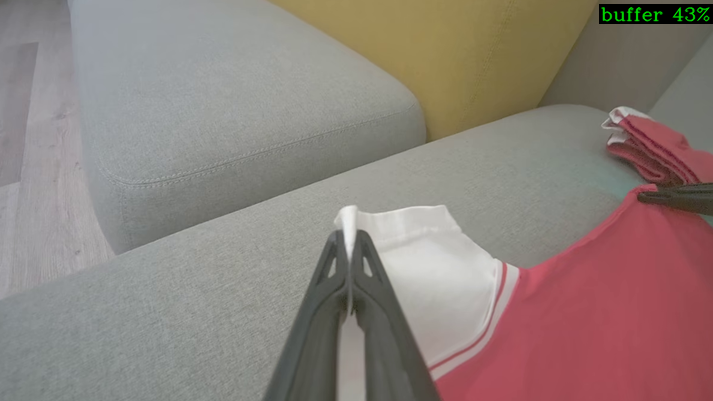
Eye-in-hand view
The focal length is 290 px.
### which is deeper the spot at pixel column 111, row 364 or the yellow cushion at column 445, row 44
the yellow cushion at column 445, row 44

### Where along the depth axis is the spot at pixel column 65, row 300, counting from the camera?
201 mm

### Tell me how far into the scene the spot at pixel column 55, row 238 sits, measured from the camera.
644 mm

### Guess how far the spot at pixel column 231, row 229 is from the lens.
267 mm

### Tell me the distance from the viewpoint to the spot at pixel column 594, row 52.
616 mm

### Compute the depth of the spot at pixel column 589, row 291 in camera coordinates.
231 mm

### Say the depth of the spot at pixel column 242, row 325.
194 mm

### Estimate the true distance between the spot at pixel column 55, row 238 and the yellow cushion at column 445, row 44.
961 mm

